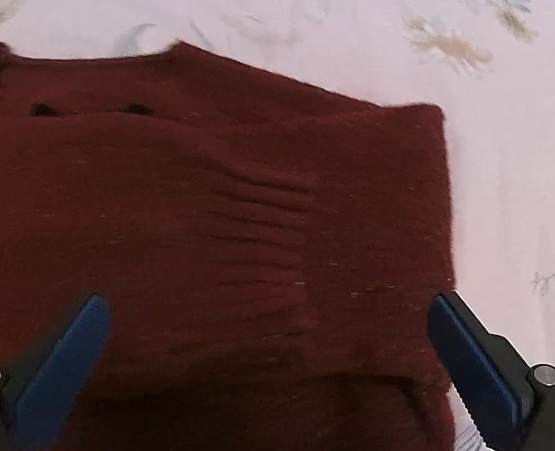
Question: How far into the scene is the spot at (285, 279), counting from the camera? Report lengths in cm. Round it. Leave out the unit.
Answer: 19

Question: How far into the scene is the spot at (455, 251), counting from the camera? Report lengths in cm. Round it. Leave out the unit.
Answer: 21

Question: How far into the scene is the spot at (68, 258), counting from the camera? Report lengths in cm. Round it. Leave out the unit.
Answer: 19

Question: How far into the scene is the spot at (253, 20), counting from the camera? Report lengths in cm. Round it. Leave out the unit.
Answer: 28

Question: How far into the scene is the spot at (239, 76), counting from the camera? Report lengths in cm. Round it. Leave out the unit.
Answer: 23

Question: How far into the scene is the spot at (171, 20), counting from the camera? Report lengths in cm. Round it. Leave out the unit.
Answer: 27

